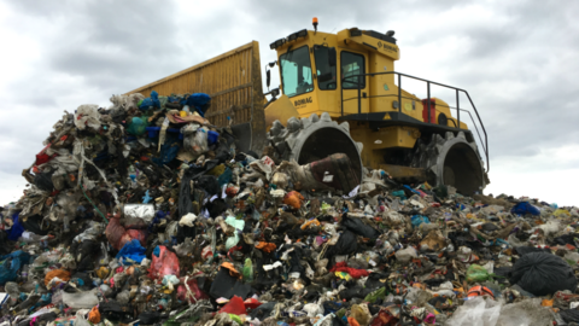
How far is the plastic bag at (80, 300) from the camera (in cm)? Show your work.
Endpoints: (62, 300), (98, 299)
Physical span ≈ 33.4 cm
Span in the image = √((98 - 62)² + (300 - 299)²) = 36 px
Focal length ≈ 410 px
Distance from the camera = focal length × physical span / span in the image = 410 × 33.4 / 36 = 380.4 cm
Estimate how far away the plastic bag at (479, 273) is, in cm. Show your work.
Endpoints: (465, 274), (490, 274)
Physical span ≈ 21.1 cm
Span in the image = 490 - 465 = 25 px
Distance from the camera = focal length × physical span / span in the image = 410 × 21.1 / 25 = 346.0 cm
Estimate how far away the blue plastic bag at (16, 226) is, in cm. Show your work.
Endpoints: (19, 211), (11, 240)
Physical span ≈ 38.8 cm
Span in the image = √((19 - 11)² + (240 - 211)²) = 30 px
Distance from the camera = focal length × physical span / span in the image = 410 × 38.8 / 30 = 530.3 cm
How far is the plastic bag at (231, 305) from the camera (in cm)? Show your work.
Endpoints: (218, 311), (246, 311)
Physical span ≈ 21.2 cm
Span in the image = 246 - 218 = 28 px
Distance from the camera = focal length × physical span / span in the image = 410 × 21.2 / 28 = 310.4 cm
